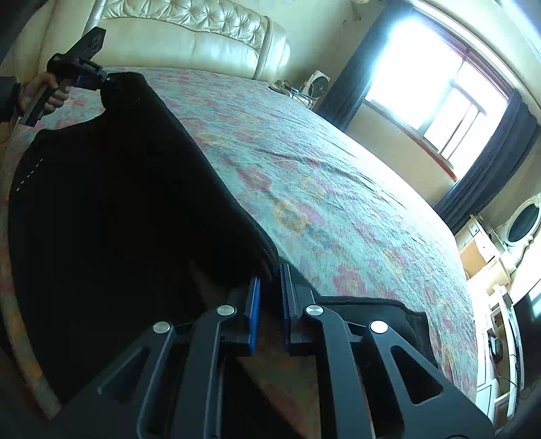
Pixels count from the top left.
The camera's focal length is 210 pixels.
- more distant of the spot at pixel column 293, row 143 / the spot at pixel column 262, row 258: the spot at pixel column 293, row 143
- 3D distance between the spot at pixel column 326, row 85 and the spot at pixel column 402, row 280: 112.4 in
- sensor-to-spot at pixel column 326, row 85 distance: 92.2 in
- farther target (the spot at pixel column 402, row 280, the spot at pixel column 402, row 100): the spot at pixel column 402, row 100
- camera-to-spot at pixel column 279, row 226 distance: 12.5 in
- camera range to the spot at pixel column 385, row 102: 92.9 in
